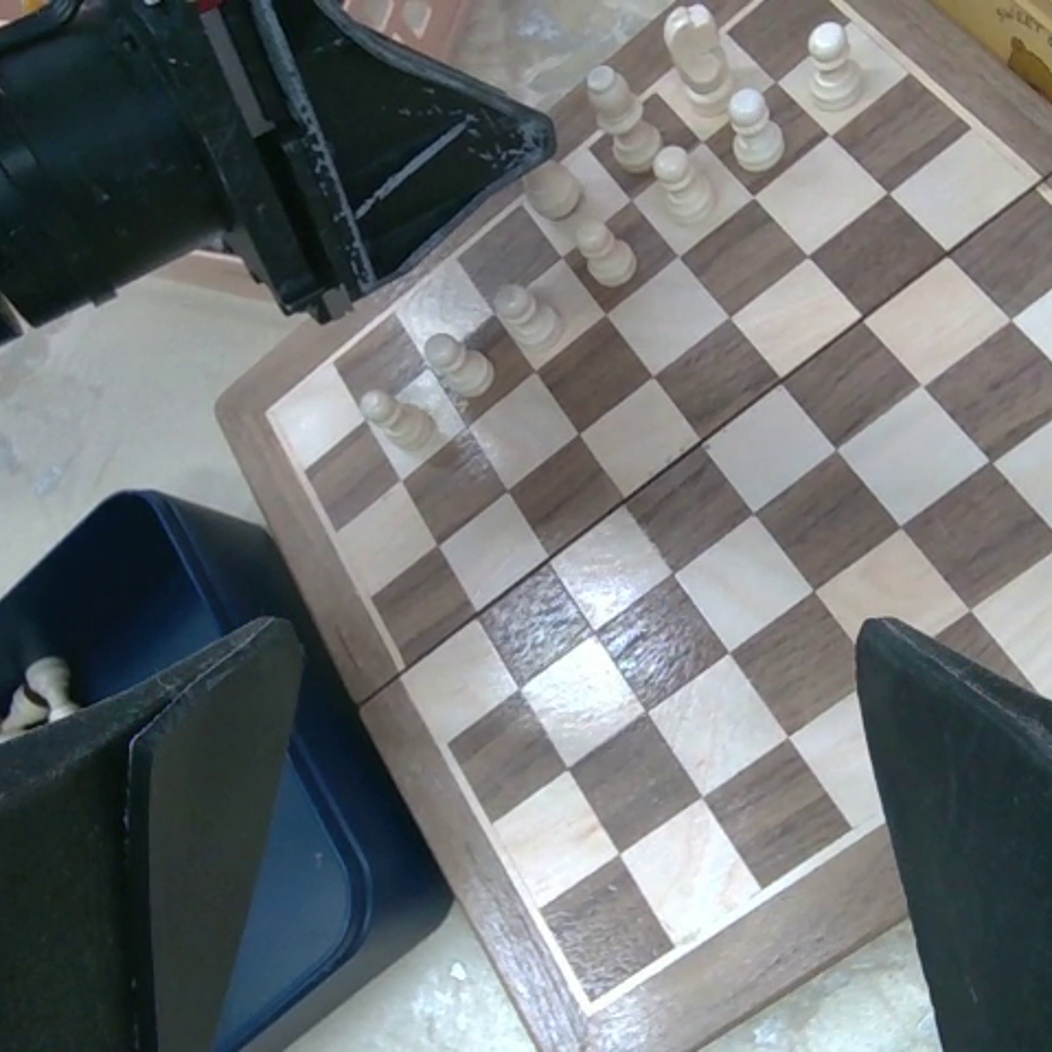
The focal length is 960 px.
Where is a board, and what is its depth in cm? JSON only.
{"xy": [932, 404], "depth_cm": 27.6}
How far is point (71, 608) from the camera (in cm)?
37.3
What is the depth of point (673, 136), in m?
0.33
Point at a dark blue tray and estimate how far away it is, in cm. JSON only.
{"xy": [139, 623], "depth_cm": 39.4}
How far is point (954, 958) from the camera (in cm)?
11.1
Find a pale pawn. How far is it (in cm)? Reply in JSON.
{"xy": [757, 132], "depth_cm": 29.8}
